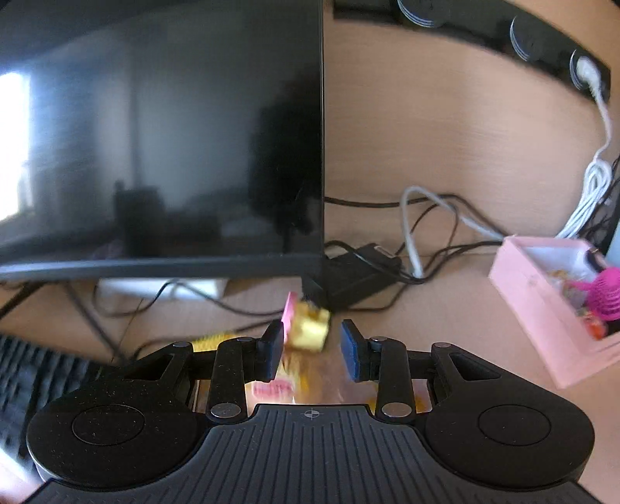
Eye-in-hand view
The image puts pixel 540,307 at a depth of 238 mm.
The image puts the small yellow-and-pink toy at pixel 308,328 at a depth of 237 mm.
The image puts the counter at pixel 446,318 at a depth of 290 mm.
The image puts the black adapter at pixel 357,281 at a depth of 303 mm.
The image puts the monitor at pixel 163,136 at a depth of 165 mm.
